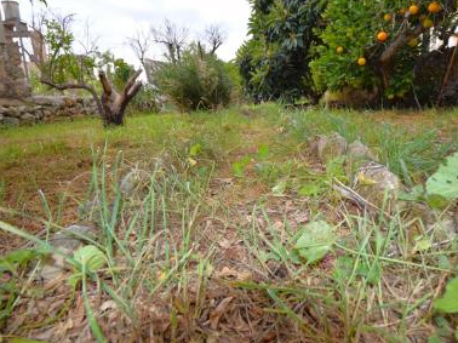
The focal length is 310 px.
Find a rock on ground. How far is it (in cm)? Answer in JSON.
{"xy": [64, 249], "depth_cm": 53.1}
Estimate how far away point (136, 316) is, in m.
0.42
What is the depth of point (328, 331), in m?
0.40
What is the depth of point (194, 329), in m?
0.41
